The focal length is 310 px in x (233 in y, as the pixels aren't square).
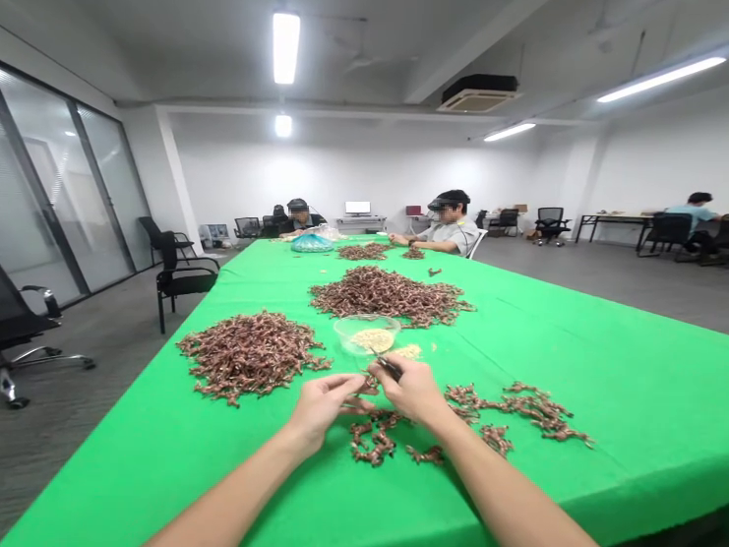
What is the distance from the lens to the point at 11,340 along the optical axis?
1581mm

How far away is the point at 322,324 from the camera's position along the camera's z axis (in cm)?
79.3

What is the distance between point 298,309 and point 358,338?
0.30 metres

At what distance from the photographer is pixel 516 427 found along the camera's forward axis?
40.9 cm

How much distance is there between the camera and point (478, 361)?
1.929 ft

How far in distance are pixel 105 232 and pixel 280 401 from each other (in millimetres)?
7187

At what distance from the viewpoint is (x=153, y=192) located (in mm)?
4523

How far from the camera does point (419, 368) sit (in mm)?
404

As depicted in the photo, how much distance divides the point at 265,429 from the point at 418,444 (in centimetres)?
20.9

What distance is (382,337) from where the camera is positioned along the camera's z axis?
2.206 feet

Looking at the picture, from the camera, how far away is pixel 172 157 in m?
4.84

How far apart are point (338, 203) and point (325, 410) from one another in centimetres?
674.2

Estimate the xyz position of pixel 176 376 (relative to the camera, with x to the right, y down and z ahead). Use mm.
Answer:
(-341, 248, 542)

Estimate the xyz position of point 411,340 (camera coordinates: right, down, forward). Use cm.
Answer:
(10.5, 20.0, 68.7)

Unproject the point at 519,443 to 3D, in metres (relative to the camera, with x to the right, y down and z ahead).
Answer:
(0.197, 0.286, 0.383)

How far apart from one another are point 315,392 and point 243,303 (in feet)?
2.21

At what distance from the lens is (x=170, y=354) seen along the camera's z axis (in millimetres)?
624

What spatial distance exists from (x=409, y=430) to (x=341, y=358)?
237 millimetres
